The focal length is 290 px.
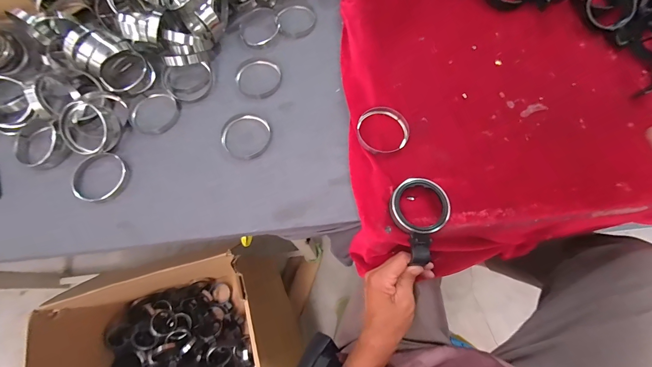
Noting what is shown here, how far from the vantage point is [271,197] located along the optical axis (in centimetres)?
40.9

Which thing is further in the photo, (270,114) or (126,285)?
(126,285)

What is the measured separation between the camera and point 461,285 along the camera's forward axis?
98.2 cm

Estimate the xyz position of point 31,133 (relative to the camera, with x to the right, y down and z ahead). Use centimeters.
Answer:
(-43.1, -7.4, 42.3)

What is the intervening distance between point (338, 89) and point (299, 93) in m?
0.06

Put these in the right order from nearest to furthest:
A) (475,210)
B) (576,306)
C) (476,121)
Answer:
(475,210)
(476,121)
(576,306)

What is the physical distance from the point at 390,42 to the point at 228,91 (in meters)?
0.27

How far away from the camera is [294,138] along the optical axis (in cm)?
42.8

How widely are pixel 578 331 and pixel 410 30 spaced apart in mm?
567

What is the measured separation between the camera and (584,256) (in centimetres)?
49.7

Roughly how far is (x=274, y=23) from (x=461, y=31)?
31.4cm

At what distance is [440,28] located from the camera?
18.87 inches

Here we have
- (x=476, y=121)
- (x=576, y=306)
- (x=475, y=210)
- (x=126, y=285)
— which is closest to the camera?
(x=475, y=210)

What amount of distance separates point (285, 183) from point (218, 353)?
760 mm

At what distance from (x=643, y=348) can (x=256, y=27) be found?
76.8cm

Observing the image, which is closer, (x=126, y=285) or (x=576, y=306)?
(x=576, y=306)

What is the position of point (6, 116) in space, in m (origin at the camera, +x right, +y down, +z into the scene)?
(-0.484, -0.102, 0.438)

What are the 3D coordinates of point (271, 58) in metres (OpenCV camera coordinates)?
(-0.090, -0.206, 0.477)

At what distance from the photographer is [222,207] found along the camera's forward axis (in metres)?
0.40

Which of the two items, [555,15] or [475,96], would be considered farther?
[555,15]

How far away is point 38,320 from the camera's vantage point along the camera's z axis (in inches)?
26.10

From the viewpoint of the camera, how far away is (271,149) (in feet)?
1.40

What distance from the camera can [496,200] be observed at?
1.252ft
